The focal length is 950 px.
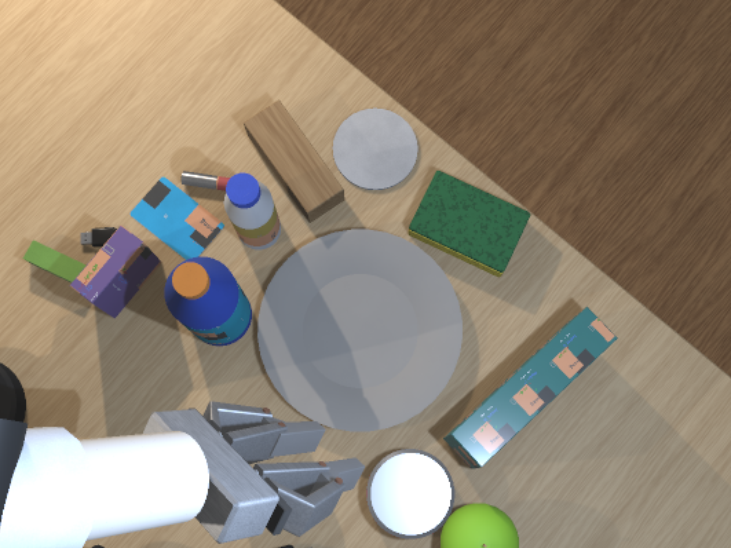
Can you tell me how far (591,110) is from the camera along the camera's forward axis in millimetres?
1751

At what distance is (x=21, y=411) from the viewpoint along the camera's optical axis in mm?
942

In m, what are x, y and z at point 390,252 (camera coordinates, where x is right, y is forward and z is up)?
(0.026, 0.980, 0.022)

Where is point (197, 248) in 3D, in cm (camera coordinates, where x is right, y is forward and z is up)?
(-17.4, 99.4, 2.6)

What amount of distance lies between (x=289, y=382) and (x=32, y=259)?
0.289m

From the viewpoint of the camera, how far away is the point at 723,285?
66.14 inches

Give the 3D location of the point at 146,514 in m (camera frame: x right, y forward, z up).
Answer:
(-0.103, 0.449, -0.113)

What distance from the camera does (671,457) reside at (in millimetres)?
948

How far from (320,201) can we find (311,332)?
13.3 centimetres

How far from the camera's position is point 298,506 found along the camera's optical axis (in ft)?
1.647

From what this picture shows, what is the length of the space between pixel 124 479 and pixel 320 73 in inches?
26.69

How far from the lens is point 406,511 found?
0.902 metres

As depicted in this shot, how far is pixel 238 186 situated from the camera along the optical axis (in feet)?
2.842

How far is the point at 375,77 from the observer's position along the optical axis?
5.791 ft

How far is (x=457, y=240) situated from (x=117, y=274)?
13.20 inches

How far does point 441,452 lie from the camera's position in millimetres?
949
